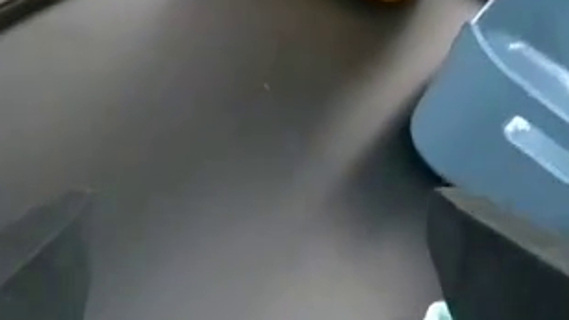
Say the depth of the spot at pixel (95, 258). No need to be exact. Say it as you would aloud.
Answer:
three hundred forty-three millimetres
What distance separates the spot at pixel (405, 191) from the camera? No need to be exact. Say it as you would aloud.
Answer:
four hundred sixty-seven millimetres
At what distance from the camera does the spot at pixel (257, 10) appear? No need to be exact. Say it as you would aloud.
Answer:
five hundred twenty-four millimetres
Which one is farther, camera-wise: the spot at pixel (514, 309) or the spot at pixel (490, 34)?
Answer:
the spot at pixel (490, 34)
How far do you reckon the spot at pixel (95, 258) is from the spot at pixel (409, 200)? No need to be exact. Say it as you would aloud.
Answer:
two hundred thirty-six millimetres
